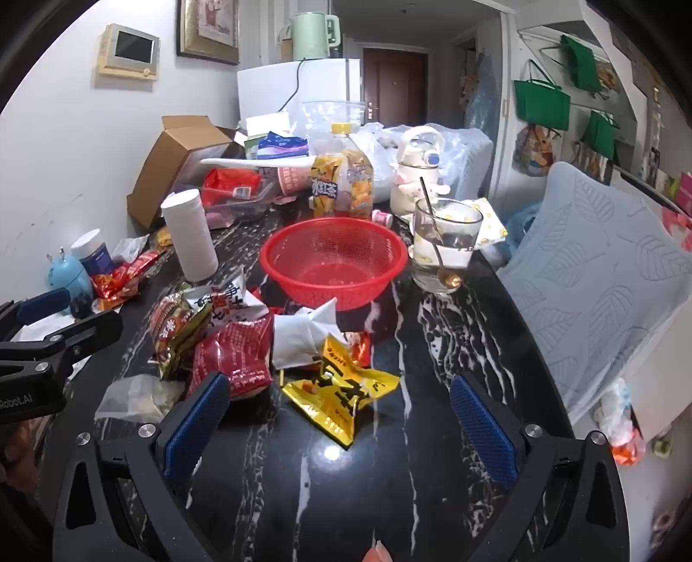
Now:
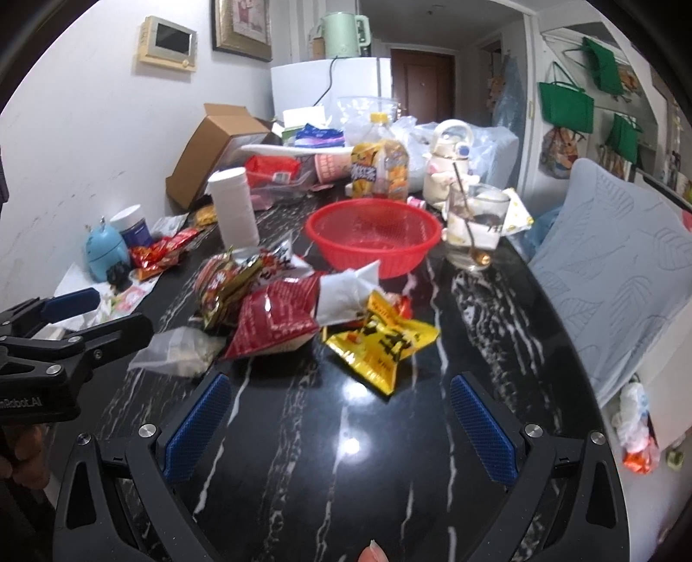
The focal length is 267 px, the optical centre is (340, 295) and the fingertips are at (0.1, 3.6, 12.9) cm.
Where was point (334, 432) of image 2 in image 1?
[296, 482]
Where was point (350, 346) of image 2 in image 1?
[306, 396]
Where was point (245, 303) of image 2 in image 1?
[197, 351]
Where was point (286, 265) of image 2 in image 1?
[238, 305]
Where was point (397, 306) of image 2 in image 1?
[356, 347]
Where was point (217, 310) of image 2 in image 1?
[170, 361]
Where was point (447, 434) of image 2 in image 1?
[410, 482]
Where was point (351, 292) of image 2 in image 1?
[306, 336]
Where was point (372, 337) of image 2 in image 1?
[328, 388]
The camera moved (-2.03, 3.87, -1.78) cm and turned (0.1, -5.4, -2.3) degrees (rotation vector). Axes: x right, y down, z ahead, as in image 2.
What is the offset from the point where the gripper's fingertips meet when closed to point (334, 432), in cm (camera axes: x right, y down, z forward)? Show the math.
Same point in image 1: (296, 482)
Lens distortion: too large to triangulate
Depth ≈ 18.8 cm
Right of the camera ≈ -0.4 cm
Down from the camera ≈ 10.6 cm
Offset = (right, down, depth) − fingertips = (-0.4, 10.6, 18.8) − (0.1, 3.6, 12.9) = (-0.5, 7.0, 5.9) cm
Would closing now pinch that exact spot? no
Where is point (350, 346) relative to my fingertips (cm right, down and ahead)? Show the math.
Same point in image 1: (306, 396)
Lens distortion: too large to triangulate
Depth ≈ 23.1 cm
Right of the camera = (x − centre x) × depth ÷ focal length = (350 − 340) × 23.1 ÷ 267 = 0.9 cm
Down from the camera = (y − centre y) × depth ÷ focal length = (346 − 295) × 23.1 ÷ 267 = 4.4 cm
Offset = (right, down, depth) − fingertips = (0.9, 4.4, 23.1) − (0.1, 3.6, 12.9) = (0.8, 0.8, 10.2) cm
Would closing now pinch that exact spot? no
